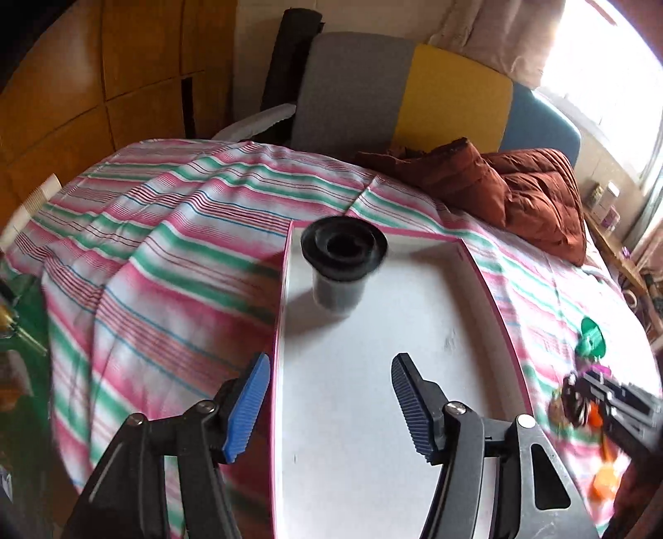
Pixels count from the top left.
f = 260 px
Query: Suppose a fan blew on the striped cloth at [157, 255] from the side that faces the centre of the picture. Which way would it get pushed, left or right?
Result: Left.
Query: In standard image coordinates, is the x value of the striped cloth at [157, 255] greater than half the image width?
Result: No.
